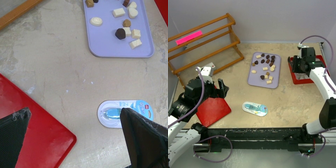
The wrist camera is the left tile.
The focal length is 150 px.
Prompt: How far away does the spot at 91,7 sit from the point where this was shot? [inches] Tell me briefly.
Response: Approximately 18.3 inches.

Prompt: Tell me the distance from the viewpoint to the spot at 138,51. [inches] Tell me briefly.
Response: Somewhere near 18.4 inches.

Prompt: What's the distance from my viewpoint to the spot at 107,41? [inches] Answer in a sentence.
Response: The camera is 17.6 inches from the spot at 107,41.

